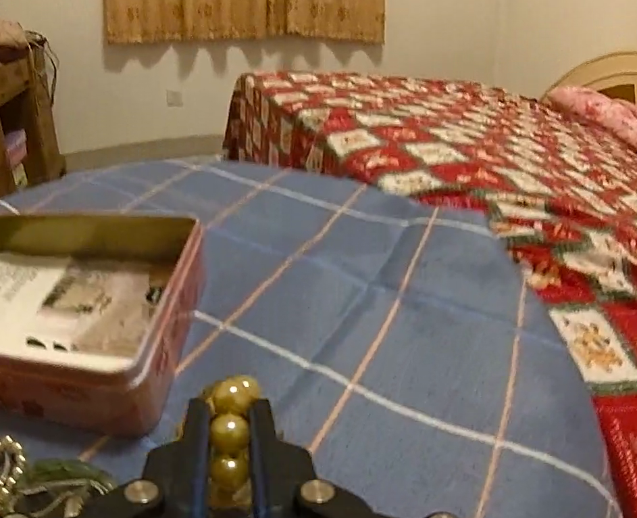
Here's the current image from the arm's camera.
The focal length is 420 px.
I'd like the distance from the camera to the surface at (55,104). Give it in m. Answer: about 1.79 m
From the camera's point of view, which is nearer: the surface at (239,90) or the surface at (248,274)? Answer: the surface at (248,274)
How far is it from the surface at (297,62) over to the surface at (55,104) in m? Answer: about 1.36 m
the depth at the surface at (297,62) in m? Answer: about 2.19 m
